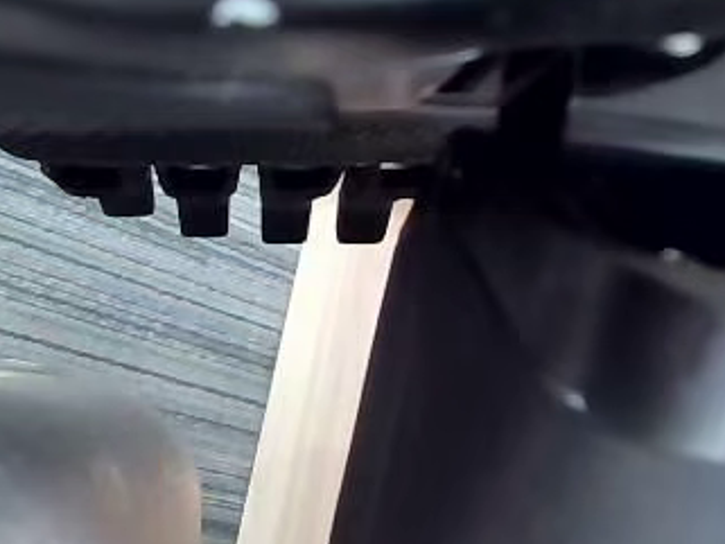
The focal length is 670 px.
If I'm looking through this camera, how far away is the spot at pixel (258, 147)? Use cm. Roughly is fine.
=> 7 centimetres.
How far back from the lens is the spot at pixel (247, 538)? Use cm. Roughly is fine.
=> 59 centimetres.
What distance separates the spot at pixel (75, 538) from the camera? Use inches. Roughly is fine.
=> 4 inches.
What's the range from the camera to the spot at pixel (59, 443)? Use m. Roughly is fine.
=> 0.12 metres.
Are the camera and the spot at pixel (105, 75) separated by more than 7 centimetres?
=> No.
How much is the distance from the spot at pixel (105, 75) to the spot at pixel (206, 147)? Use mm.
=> 21 millimetres.
